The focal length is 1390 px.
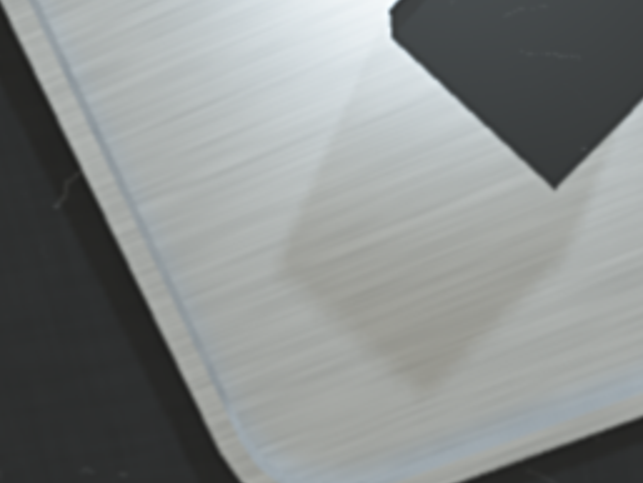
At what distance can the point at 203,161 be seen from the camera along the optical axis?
37.3cm

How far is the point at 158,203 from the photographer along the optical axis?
37.7 cm

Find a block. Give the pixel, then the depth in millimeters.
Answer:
(546,18), 308 millimeters

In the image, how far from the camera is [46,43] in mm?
357

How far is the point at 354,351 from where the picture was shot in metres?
0.387
